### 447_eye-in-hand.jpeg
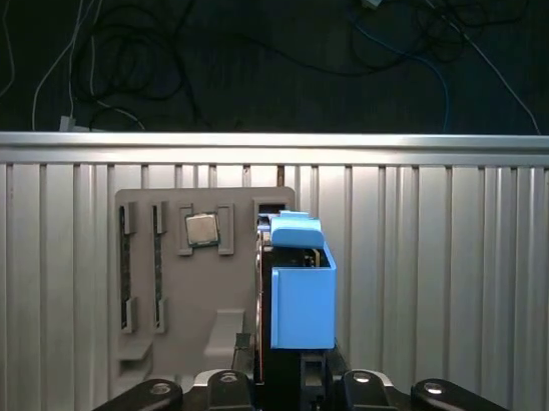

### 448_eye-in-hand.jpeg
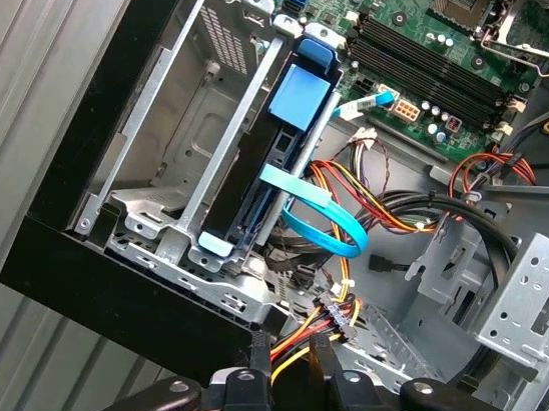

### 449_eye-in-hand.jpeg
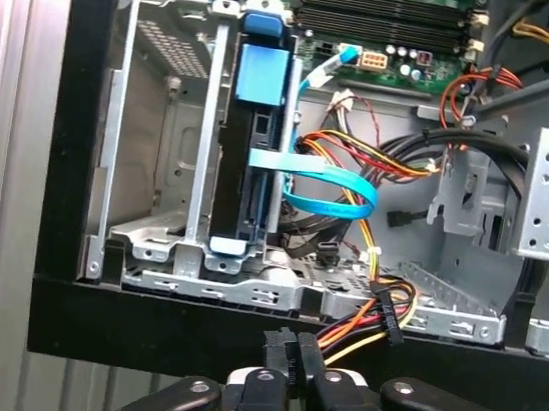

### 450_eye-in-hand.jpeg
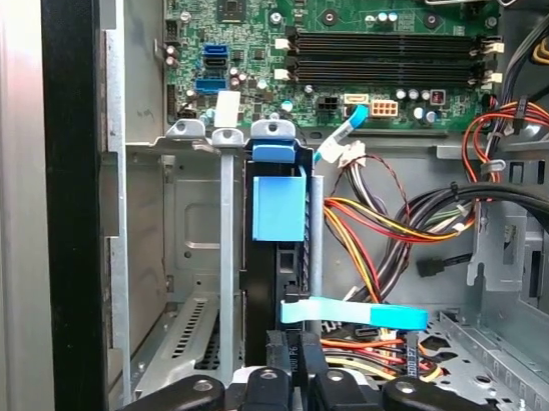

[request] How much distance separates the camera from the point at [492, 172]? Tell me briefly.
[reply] 27.7 centimeters or so.
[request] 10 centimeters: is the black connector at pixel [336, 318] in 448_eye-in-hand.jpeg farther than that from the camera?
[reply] yes
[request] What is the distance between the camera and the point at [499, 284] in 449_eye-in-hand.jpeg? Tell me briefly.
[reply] Around 25.4 centimeters.
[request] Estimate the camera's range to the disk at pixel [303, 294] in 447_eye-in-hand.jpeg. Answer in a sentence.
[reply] That's 11.9 centimeters.
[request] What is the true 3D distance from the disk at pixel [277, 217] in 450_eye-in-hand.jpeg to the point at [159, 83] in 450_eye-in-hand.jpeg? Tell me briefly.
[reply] About 17.5 centimeters, straight-line.
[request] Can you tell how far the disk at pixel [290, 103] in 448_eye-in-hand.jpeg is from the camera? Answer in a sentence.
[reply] I'd say 19.1 centimeters.
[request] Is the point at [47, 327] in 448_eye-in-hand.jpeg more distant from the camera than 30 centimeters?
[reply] yes
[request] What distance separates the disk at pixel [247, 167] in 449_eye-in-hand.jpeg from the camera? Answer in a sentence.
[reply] The camera is 19.1 centimeters from the disk at pixel [247, 167] in 449_eye-in-hand.jpeg.
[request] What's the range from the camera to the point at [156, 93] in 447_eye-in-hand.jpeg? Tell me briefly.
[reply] Close to 130.3 centimeters.
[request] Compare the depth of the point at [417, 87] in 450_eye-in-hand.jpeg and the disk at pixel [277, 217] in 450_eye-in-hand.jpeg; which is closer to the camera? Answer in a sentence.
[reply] The disk at pixel [277, 217] in 450_eye-in-hand.jpeg sits closer.
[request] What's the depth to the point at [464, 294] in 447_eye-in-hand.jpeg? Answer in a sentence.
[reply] It's roughly 47.8 centimeters from the lens.
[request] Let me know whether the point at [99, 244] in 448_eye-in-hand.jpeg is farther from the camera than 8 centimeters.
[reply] yes
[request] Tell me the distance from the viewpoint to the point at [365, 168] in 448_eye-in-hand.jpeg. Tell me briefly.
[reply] Approximately 35.0 centimeters.
